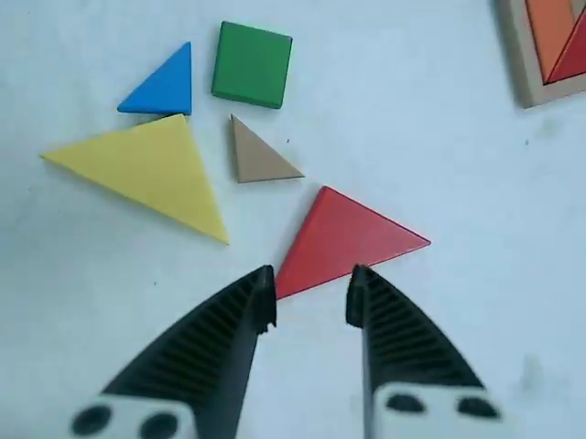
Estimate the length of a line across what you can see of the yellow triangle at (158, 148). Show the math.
Real span ≈ 4.4 cm
Edges: (134, 199), (174, 115)
Apparent span = √((174 - 134)² + (199 - 115)²) = 93 px
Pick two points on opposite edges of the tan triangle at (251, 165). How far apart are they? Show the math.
Real span ≈ 2.2 cm
Edges: (238, 180), (268, 146)
Apparent span = √((268 - 238)² + (180 - 146)²) = 45 px
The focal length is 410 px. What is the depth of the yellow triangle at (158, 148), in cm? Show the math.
Distance = focal length · real span / apparent span = 410 · 4.4 / 93 = 19.4 cm
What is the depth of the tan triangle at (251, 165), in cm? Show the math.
Distance = focal length · real span / apparent span = 410 · 2.2 / 45 = 20.0 cm
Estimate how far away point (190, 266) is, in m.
0.21
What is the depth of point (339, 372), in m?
0.23
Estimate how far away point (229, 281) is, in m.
0.21
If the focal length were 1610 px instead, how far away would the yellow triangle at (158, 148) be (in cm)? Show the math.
Distance = focal length · real span / apparent span = 1610 · 4.4 / 93 = 76.2 cm
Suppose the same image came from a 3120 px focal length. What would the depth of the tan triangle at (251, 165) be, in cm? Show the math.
Distance = focal length · real span / apparent span = 3120 · 2.2 / 45 = 152.5 cm
